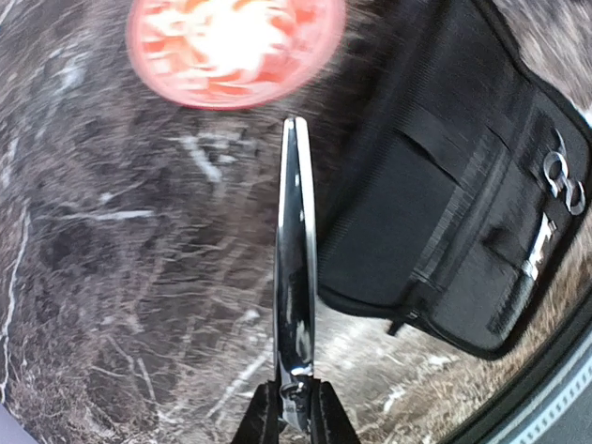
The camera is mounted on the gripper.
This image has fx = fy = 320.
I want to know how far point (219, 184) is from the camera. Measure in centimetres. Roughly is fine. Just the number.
21
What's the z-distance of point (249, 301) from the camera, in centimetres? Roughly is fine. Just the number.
22
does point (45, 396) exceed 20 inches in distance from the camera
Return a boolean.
False
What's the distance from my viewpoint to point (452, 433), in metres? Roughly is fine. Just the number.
0.23
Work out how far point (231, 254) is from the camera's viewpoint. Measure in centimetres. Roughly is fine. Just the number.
22
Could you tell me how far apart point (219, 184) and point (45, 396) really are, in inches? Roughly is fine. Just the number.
12
